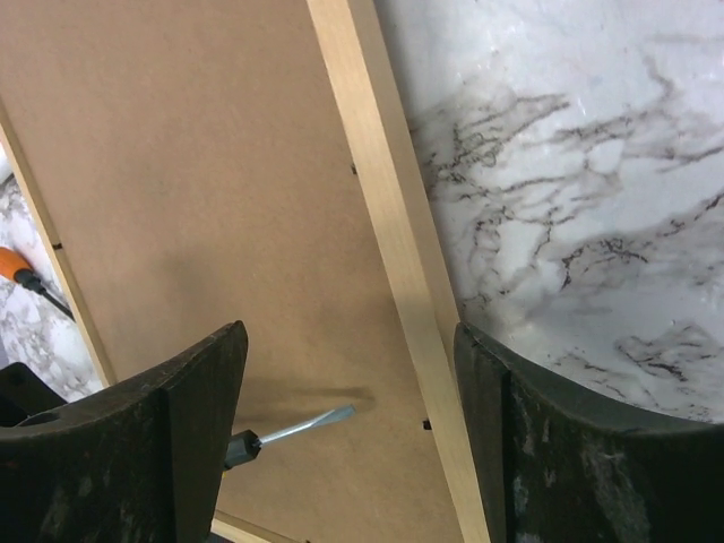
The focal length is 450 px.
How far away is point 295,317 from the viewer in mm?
208

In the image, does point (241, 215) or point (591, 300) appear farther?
point (241, 215)

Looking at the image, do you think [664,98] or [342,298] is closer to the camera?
[664,98]

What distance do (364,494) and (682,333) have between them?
157mm

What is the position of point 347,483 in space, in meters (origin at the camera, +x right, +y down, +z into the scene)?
(-0.009, 0.105, 0.223)

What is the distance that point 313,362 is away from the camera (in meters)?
0.211

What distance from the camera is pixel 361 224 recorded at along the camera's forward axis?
172 millimetres

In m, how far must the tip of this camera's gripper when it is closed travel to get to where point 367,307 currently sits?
0.033

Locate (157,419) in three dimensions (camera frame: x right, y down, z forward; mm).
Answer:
(-40, 28, 85)

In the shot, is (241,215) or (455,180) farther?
(241,215)

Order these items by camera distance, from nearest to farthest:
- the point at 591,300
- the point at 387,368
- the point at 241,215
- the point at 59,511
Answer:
the point at 59,511 → the point at 591,300 → the point at 387,368 → the point at 241,215

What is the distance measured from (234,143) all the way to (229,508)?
0.259 meters

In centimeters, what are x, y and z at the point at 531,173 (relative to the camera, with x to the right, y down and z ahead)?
(5.5, -3.4, 14.7)

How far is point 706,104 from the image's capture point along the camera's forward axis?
0.380ft

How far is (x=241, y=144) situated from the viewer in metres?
0.196

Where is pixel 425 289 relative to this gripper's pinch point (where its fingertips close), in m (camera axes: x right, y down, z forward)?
(0.026, -0.015, 0.001)

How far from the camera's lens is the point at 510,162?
0.150 meters

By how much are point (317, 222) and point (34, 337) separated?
1.788 feet

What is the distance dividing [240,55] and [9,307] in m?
0.596

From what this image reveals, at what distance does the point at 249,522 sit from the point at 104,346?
0.597 feet

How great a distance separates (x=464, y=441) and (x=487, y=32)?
0.142 meters

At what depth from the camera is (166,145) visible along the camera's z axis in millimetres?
227

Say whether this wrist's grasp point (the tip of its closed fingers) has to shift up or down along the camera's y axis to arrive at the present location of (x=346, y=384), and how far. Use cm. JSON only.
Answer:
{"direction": "down", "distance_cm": 3.0}

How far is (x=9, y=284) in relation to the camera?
55.9cm

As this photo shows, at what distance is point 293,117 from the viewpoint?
0.176 meters

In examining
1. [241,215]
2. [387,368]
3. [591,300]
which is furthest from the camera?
[241,215]

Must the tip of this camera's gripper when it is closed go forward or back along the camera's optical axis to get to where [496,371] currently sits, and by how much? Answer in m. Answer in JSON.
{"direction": "back", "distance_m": 0.049}
